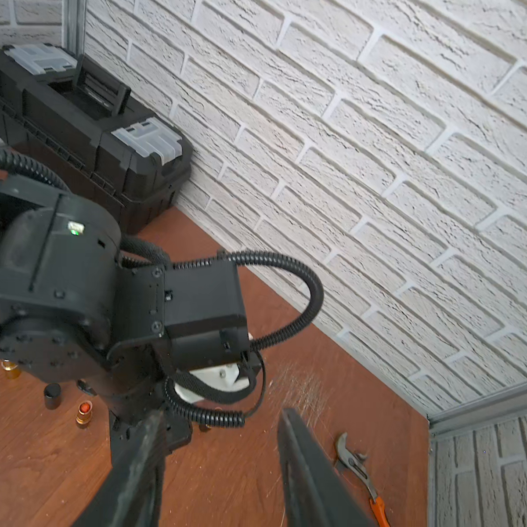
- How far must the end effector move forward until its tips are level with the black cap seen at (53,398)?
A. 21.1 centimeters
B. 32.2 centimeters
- A. 21.1 centimeters
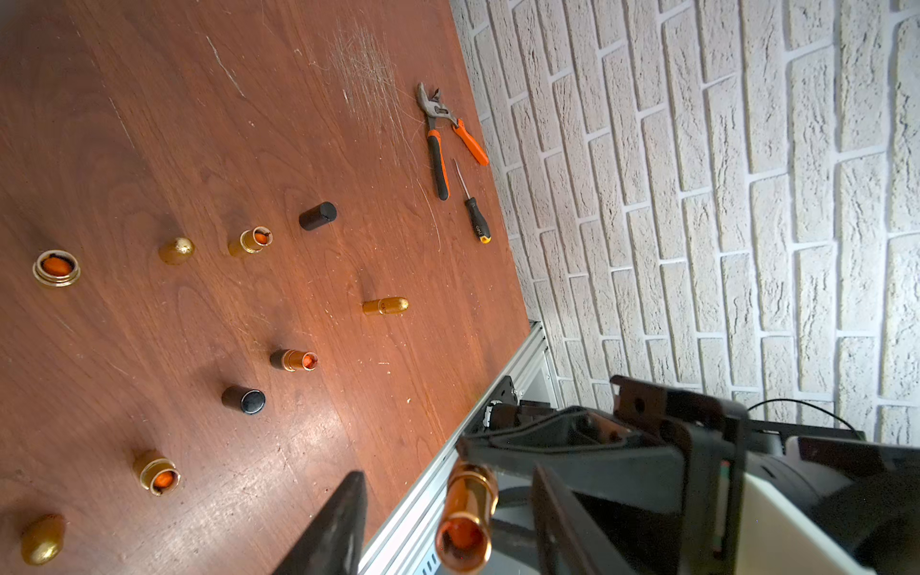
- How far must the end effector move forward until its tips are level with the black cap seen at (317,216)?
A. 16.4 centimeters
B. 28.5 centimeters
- B. 28.5 centimeters
